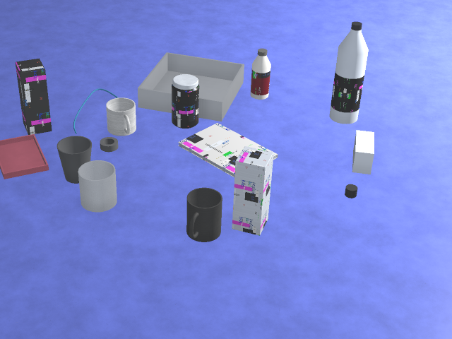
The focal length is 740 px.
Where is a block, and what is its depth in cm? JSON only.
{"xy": [363, 152], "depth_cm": 202.4}
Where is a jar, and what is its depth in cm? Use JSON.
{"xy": [185, 101], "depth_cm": 216.7}
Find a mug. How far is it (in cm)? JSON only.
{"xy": [97, 190], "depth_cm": 183.3}
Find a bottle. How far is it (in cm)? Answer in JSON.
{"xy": [260, 75], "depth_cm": 234.7}
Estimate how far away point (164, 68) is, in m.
2.493
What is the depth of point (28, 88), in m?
2.082
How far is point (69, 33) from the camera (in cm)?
276.6
